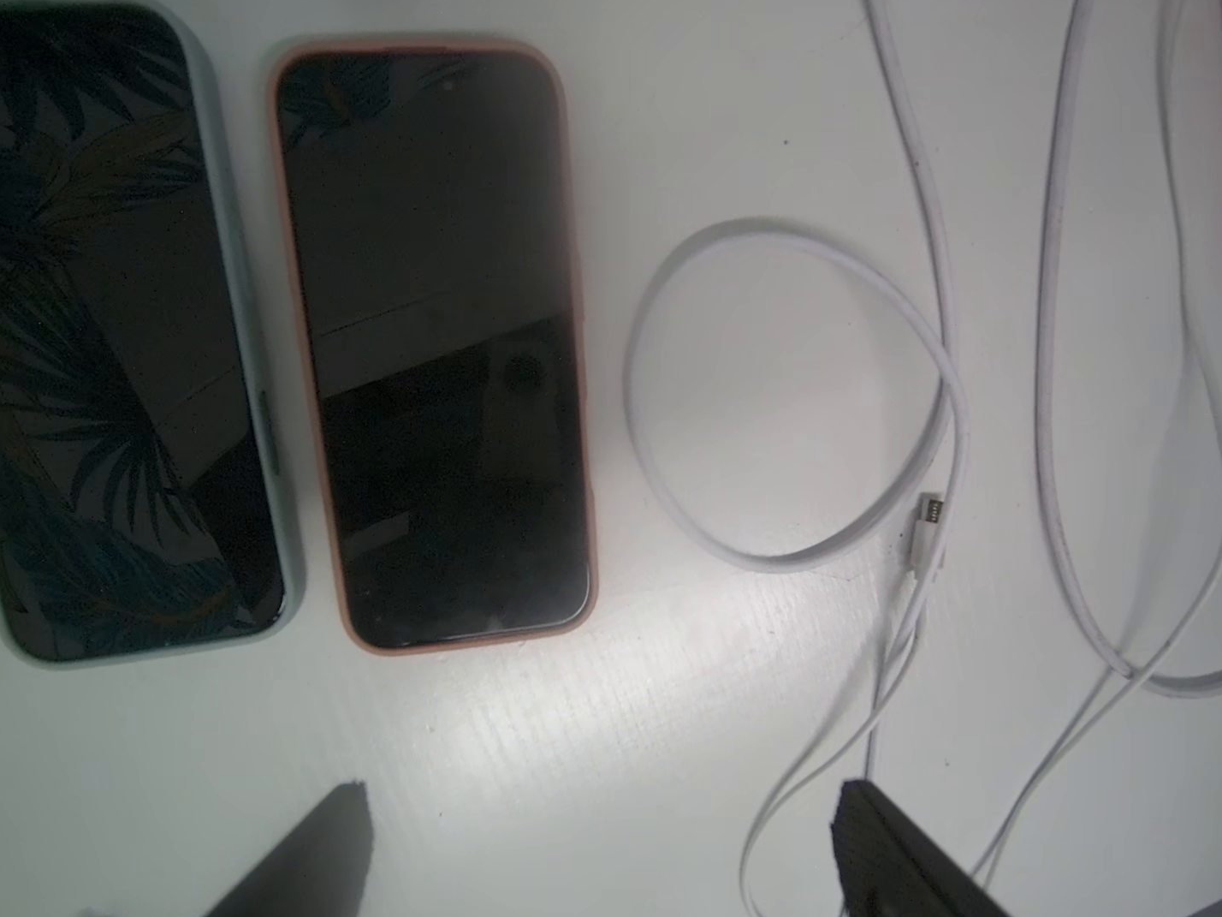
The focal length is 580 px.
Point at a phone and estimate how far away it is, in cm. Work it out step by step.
Position in the image: (422, 144)
Edge pixels: (306, 352), (580, 329)
Size in the image = √((580 - 306)² + (352 - 329)²) = 275 px
Actual size ≈ 7.2 cm
Depth = focal length × actual size / size in the image = 580 × 7.2 / 275 = 15.2 cm
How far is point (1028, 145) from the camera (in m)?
0.181
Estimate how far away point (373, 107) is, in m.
0.143
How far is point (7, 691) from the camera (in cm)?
15.8
